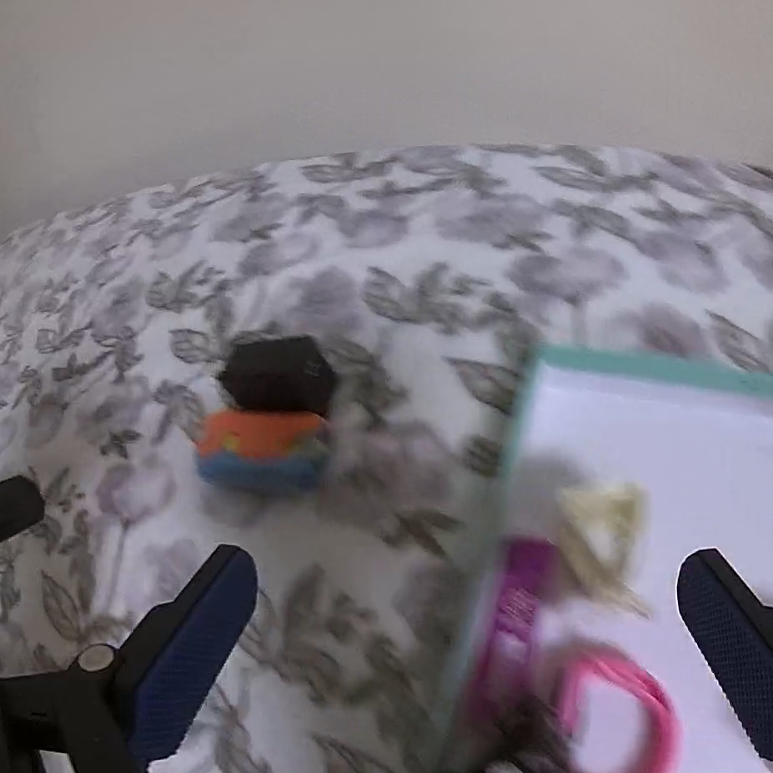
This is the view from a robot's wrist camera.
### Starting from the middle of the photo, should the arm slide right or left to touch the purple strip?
Right.

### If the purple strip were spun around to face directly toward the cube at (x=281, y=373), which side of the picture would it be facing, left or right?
Left.

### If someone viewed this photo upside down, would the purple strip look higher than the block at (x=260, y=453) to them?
Yes.

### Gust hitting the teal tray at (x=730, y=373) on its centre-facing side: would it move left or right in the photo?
Right.

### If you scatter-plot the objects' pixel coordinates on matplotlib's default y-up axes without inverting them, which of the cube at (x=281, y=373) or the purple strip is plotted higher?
The purple strip.

